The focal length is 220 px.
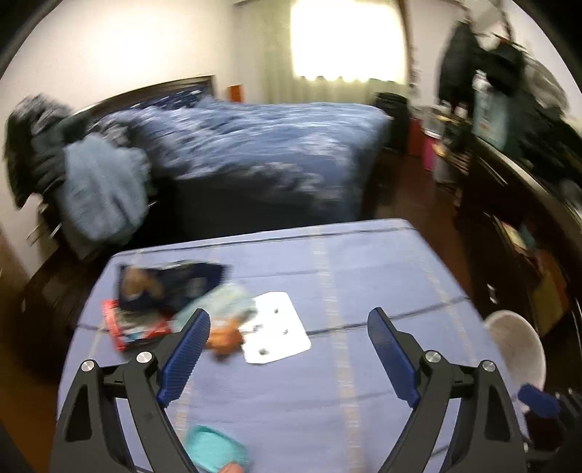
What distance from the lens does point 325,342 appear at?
0.214 m

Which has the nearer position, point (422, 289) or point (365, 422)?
point (365, 422)

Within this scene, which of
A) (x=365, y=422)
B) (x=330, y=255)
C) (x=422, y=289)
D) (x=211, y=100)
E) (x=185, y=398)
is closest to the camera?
(x=365, y=422)

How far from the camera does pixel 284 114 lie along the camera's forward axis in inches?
45.35

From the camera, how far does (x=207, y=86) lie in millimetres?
2110

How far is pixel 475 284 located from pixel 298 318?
985 millimetres

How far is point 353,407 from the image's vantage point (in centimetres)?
15.8

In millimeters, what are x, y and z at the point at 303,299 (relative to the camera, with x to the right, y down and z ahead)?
(19, 59, 259)

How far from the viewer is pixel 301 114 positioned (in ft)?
3.672

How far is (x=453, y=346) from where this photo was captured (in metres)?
0.184

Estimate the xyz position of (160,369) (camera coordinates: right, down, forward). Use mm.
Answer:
(-46, 43, 63)

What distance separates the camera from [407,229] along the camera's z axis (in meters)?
0.356

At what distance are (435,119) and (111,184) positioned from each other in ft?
8.153

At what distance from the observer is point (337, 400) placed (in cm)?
16.6

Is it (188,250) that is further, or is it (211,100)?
(211,100)

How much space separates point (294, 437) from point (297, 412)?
2.6cm

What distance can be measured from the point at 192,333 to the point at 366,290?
223mm

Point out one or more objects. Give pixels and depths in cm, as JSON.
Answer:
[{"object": "counter", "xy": [363, 262], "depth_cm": 30.0}]
